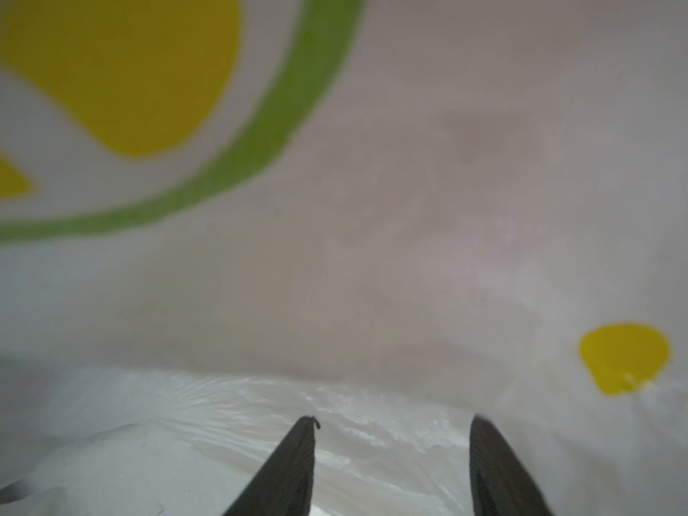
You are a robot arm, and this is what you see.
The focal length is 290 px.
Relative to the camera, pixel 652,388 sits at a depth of 113 mm.
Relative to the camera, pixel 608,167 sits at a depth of 127 mm.
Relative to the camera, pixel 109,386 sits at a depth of 169 mm.
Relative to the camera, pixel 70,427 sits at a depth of 170 mm.
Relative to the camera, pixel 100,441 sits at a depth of 166 mm.
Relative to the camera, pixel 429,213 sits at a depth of 144 mm.
